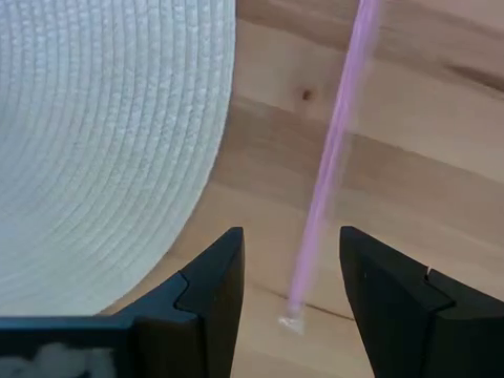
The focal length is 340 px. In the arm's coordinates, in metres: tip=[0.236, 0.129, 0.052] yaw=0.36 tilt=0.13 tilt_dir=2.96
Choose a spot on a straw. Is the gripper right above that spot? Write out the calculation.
Straw: at (327, 180)
Spot straight below the gripper: (302, 187)
Offset right in the picture ~ 0.011 m
Offset up in the picture ~ 0.004 m
Picture right, in the arm's axes = (cos(yaw), sin(yaw)) = (cos(0.36), sin(0.36)) = (0.936, 0.352)
Picture up, in the arm's axes = (-sin(yaw), cos(yaw)) = (-0.352, 0.936)
Move = offset right * picture right + offset up * picture up = 0.011 * (0.936, 0.352) + 0.004 * (-0.352, 0.936) = (0.009, 0.008) m
New position = tip + move = (0.236, 0.129) + (0.009, 0.008) = (0.245, 0.137) m
Distance to move = sqrt(0.009**2 + 0.008**2) = 0.012 m
Lined up (within 0.02 m)? 0.012 < 0.02, so yes
